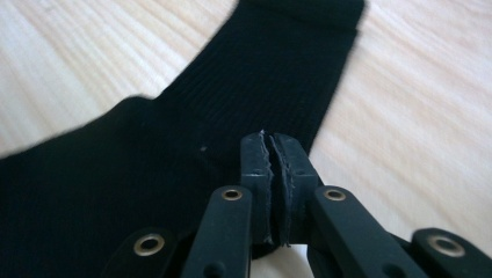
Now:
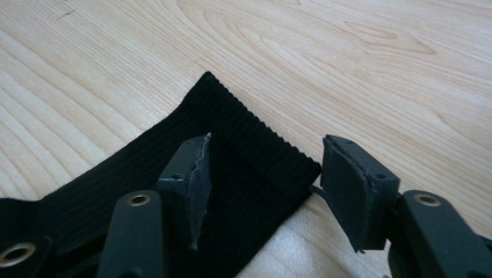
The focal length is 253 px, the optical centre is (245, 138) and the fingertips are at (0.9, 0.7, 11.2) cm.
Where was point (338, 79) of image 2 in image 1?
[441, 45]
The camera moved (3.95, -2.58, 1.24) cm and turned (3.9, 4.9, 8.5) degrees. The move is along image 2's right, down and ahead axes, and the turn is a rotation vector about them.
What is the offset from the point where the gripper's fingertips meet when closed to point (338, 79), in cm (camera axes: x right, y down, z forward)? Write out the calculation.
In image 1: (441, 45)
Lens distortion: small
Corrected for the turn = (441, 45) rotated by (-3.9, -4.9, -8.5) degrees = (391, 45)
Parallax in x = 391 − 338 = 53 px
Pixels from centre = 391 − 245 = 146 px
Depth = (focal length × move right − pixels from centre × move ahead) ÷ parallax = (253 × 3.95 − 146 × 1.24) ÷ 53 = (999.35 − 181.04) ÷ 53 = 818.31 ÷ 53 = 15.4 cm
Right of the camera = (x − centre x) × depth ÷ focal length = (338 − 245) × 15.4 ÷ 253 = 5.7 cm
Down from the camera = (y − centre y) × depth ÷ focal length = (79 − 138) × 15.4 ÷ 253 = -3.6 cm
From the fingertips = (right, down, depth) − fingertips = (5.7, -3.6, 15.4) − (0.9, 0.7, 11.2) = (4.8, -4.3, 4.2) cm
Between the fingers? no
